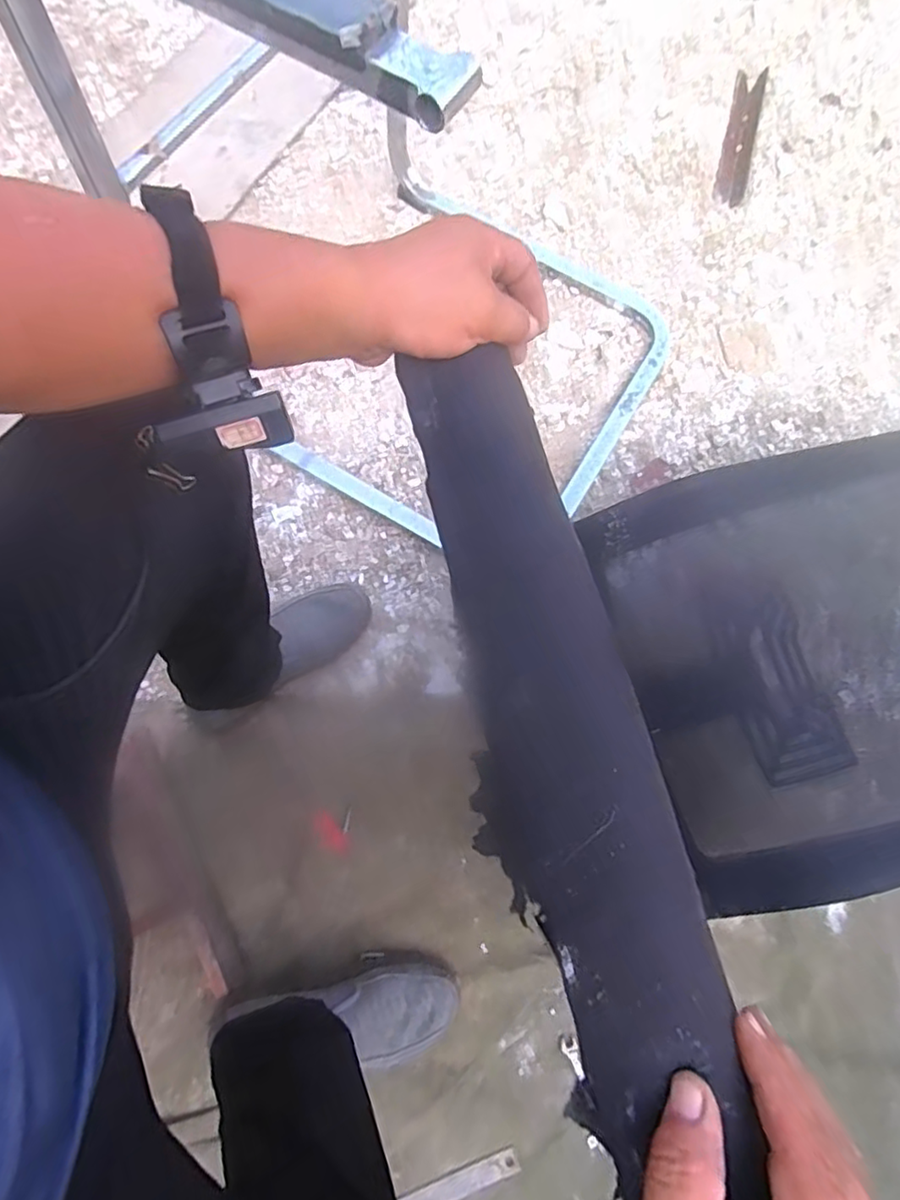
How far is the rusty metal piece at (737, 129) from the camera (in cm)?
111.0
